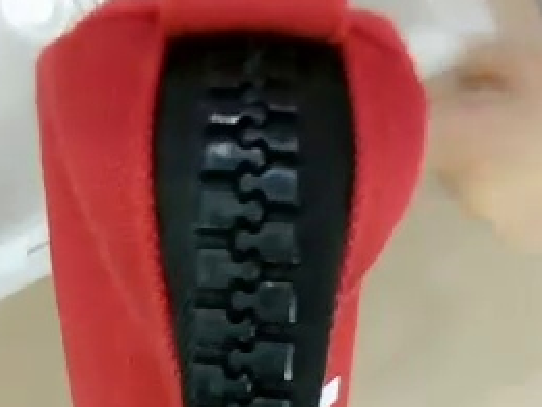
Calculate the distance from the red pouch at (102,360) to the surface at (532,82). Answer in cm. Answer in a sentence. The red pouch at (102,360) and the surface at (532,82) sit about 25.0 cm from each other.
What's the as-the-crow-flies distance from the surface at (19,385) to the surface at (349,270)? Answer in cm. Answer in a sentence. The surface at (19,385) and the surface at (349,270) sit about 48.9 cm from each other.
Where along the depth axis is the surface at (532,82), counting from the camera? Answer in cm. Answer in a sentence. The camera sees the surface at (532,82) at a depth of 31.9 cm.
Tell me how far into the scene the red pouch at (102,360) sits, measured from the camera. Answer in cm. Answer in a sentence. The range from the camera to the red pouch at (102,360) is 13.5 cm.
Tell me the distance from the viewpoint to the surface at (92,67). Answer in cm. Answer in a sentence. The estimated depth of the surface at (92,67) from the camera is 10.3 cm.
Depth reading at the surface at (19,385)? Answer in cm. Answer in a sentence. The camera sees the surface at (19,385) at a depth of 53.3 cm.
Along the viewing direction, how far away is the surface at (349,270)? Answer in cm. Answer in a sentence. Measured from the camera, the surface at (349,270) is 10.4 cm away.
